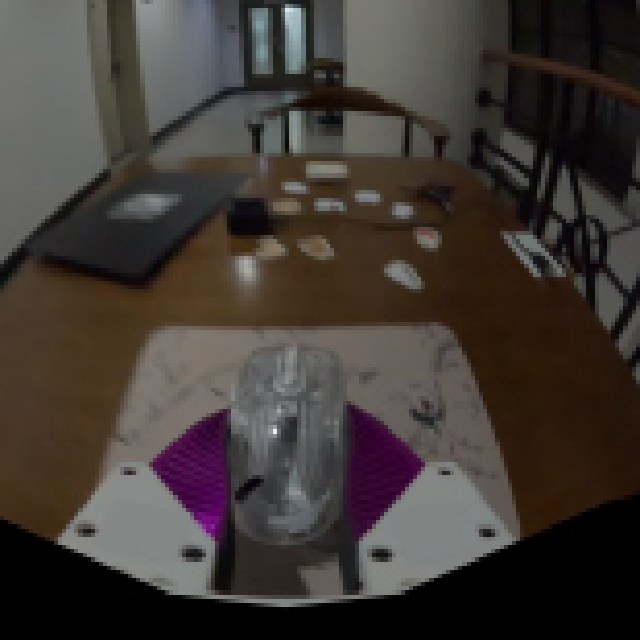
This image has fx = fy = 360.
The extra depth of point column 253, row 30 over point column 410, row 526 is 488.5 centimetres.
Checking point column 423, row 386 against point column 68, row 76, the one with less depth is point column 423, row 386.
Looking through the camera, point column 303, row 171 is about 57.3 centimetres away.
When point column 142, row 26 and point column 340, row 274 are compared by distance to the camera, the closer is point column 340, row 274.
